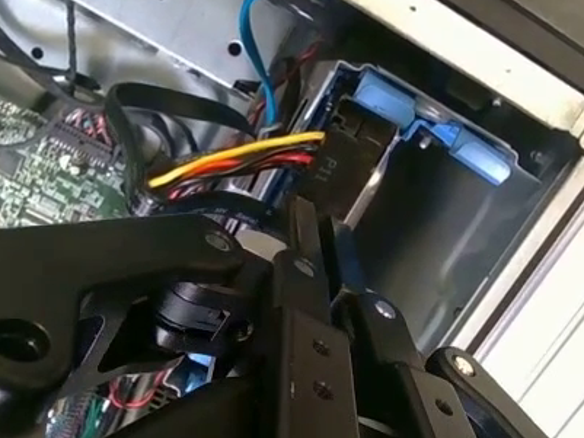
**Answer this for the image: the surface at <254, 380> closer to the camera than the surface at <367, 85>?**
yes

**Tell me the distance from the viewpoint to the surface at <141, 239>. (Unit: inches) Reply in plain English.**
Depth: 4.0 inches.

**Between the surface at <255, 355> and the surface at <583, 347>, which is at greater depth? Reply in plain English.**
It's the surface at <583, 347>.

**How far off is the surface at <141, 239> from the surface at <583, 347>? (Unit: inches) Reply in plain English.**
approx 13.5 inches

